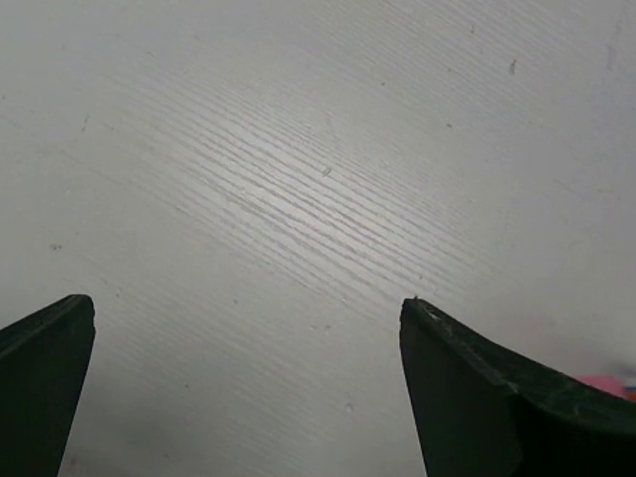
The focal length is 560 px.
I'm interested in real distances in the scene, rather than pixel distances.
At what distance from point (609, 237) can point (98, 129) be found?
11.40 inches

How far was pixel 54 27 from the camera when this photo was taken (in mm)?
269

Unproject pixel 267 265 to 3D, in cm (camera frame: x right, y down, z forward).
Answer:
(-2.7, 1.4, 28.7)

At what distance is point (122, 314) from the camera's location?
0.268 meters

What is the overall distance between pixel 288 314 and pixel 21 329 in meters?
0.185

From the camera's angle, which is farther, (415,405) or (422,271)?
(422,271)

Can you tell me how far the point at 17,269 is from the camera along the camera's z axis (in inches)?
10.14

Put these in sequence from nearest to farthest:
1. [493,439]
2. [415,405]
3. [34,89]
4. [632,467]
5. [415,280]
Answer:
[632,467] → [493,439] → [415,405] → [34,89] → [415,280]

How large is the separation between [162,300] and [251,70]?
12.9cm

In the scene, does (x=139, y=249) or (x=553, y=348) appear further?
(x=553, y=348)

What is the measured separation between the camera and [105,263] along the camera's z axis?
10.54 inches

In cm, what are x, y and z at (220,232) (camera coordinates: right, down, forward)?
(-5.0, -0.3, 28.2)

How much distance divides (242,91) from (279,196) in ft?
0.191

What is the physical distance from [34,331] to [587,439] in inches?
3.89

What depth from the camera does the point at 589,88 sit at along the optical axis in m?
0.338

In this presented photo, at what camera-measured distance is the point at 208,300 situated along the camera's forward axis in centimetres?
27.8

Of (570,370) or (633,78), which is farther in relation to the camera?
(633,78)

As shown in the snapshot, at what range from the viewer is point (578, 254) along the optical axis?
0.329m

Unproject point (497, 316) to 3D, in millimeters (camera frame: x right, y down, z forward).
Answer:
(98, 43, 315)

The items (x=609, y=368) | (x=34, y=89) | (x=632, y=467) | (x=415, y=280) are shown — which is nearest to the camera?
(x=632, y=467)

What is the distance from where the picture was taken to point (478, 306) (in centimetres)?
31.3

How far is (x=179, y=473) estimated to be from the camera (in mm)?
269

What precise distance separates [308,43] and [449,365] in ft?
0.760
